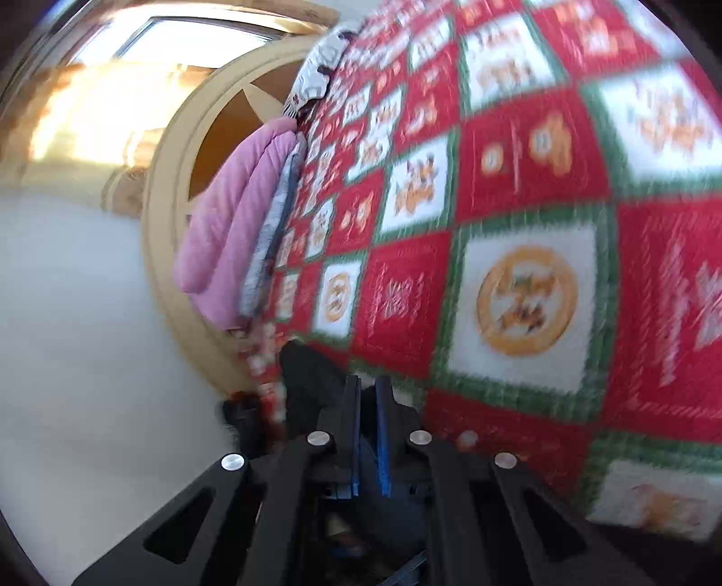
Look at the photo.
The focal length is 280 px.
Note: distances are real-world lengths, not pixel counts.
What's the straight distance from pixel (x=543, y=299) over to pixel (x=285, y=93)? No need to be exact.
Roughly 1.32 m.
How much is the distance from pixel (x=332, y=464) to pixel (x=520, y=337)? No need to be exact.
Roughly 0.10 m.
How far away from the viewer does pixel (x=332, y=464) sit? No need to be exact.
Roughly 0.07 m.
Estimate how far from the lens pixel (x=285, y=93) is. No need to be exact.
Roughly 0.92 m.
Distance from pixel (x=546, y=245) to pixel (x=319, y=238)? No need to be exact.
Roughly 0.30 m.
